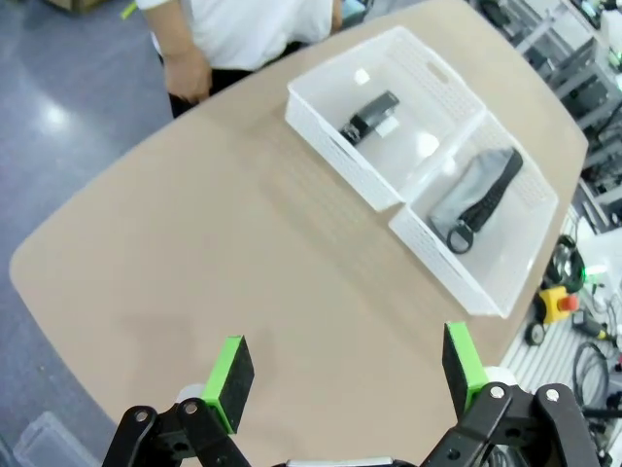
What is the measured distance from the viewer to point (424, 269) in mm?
490

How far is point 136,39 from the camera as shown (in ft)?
4.83

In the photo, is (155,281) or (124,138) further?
(124,138)

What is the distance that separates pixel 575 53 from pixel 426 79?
272.7 cm

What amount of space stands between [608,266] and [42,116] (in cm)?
221.0

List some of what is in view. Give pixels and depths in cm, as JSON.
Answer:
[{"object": "stapler", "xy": [370, 112], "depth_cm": 47.8}]

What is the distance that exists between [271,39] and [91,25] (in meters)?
1.66

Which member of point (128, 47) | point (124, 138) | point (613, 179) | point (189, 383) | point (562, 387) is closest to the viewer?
point (562, 387)

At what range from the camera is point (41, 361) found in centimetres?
96.9

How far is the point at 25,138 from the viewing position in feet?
3.88

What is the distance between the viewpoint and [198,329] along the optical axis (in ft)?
1.26

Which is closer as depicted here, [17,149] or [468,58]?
[468,58]

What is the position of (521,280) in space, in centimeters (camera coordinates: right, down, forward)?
(30.8, 6.1, 45.3)

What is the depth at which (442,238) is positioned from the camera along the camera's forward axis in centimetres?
50.9

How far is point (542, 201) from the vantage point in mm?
556

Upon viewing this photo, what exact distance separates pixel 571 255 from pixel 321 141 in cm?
78.2

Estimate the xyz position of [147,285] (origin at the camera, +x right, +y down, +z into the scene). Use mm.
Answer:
(-191, 54, 378)

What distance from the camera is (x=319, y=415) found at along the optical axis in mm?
393
